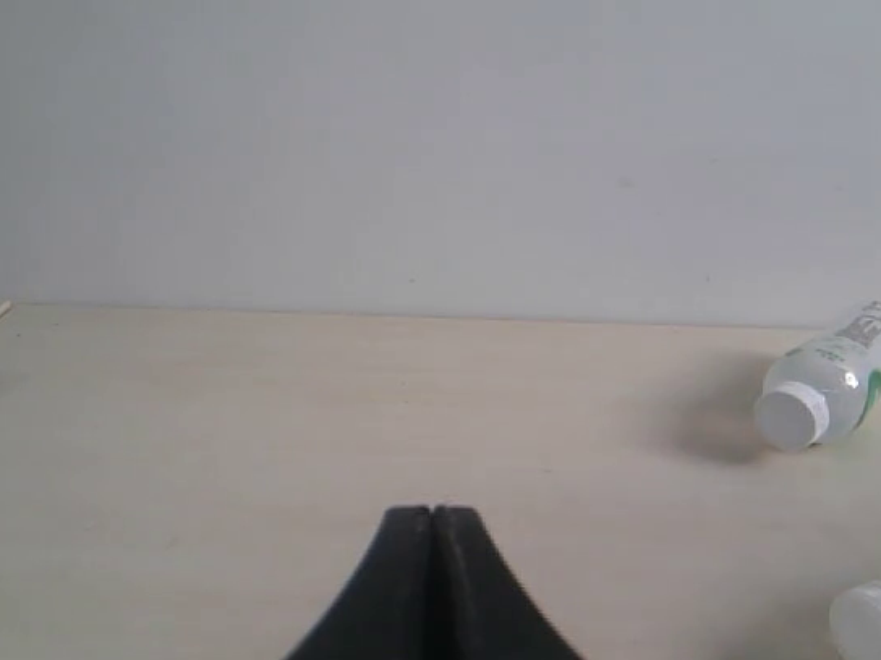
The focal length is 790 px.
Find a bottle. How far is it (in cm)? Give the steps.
Location: (825, 387)
Edges: (815, 339), (865, 416)
Span in the image = √((865 − 815)² + (416 − 339)²) = 92 px
Actual span ≈ 5.7 cm
Distance from the camera = focal length × actual span ÷ span in the image = 790 × 5.7 ÷ 92 = 48.9 cm
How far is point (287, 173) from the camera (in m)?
0.649
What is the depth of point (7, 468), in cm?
49.3
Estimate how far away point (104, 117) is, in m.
0.629
